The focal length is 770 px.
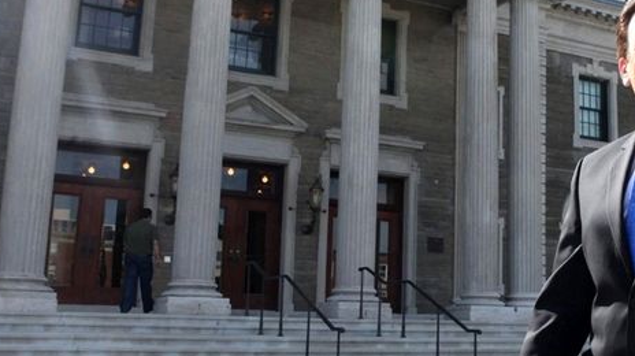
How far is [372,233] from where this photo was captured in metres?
16.1

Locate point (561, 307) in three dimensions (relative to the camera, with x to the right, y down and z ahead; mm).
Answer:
(782, 414, 2379)

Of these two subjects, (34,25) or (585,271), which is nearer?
(585,271)

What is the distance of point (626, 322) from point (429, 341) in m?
12.5

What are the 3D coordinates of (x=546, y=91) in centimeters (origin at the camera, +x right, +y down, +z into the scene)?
(694, -265, 2286)

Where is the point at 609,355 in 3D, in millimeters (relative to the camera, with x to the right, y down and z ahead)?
(827, 502, 2084)

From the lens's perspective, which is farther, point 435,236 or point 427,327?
point 435,236

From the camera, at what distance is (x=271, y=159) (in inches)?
766

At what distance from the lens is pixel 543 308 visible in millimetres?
2413

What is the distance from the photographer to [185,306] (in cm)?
1430

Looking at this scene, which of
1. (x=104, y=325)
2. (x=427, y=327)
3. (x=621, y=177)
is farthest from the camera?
(x=427, y=327)

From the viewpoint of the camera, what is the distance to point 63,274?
17789mm

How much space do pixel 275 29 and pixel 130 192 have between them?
18.6 feet

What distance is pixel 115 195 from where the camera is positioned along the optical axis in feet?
59.9

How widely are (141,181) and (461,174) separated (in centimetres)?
806

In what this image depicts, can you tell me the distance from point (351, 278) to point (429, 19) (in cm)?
923

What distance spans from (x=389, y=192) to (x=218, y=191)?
6842 millimetres

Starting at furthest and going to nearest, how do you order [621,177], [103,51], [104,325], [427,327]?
[103,51] > [427,327] > [104,325] > [621,177]

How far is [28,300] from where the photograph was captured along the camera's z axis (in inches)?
531

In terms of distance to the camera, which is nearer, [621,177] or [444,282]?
[621,177]

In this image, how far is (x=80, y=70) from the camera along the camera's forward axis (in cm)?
1839

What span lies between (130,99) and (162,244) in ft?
11.5

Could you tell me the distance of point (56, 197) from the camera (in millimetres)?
17902
